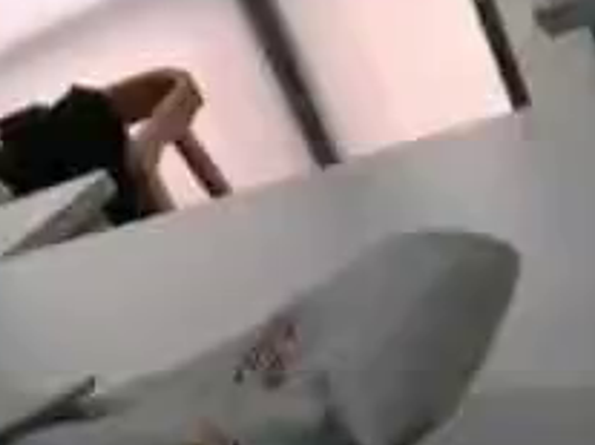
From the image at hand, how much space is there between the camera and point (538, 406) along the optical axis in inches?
11.58

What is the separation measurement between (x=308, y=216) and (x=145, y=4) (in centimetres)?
160.4

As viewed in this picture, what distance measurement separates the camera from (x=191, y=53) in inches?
82.09

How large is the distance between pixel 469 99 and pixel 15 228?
1.084m

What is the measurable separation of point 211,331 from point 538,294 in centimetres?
17.8

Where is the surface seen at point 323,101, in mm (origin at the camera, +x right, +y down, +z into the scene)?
(57, -244, 1973)

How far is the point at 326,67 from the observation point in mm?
1933

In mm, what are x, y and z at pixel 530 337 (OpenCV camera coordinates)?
(84, 41, 336)

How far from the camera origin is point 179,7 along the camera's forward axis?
2040 mm

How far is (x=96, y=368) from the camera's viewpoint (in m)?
0.502

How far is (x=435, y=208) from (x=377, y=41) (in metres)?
1.407

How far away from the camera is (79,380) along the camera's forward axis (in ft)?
1.603

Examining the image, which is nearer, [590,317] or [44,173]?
[590,317]

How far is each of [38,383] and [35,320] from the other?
0.394 feet

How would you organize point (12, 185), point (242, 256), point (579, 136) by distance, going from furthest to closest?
1. point (12, 185)
2. point (242, 256)
3. point (579, 136)

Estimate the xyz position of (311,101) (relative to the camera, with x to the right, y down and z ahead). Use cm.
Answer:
(3.3, -24.5, 197.6)

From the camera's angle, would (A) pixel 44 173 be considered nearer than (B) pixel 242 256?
No

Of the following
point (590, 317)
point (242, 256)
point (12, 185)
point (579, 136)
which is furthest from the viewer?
point (12, 185)

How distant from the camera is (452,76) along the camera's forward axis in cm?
181.6

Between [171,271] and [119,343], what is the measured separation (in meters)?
0.080

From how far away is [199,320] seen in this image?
49.8 centimetres

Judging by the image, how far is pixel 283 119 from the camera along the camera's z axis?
80.75 inches
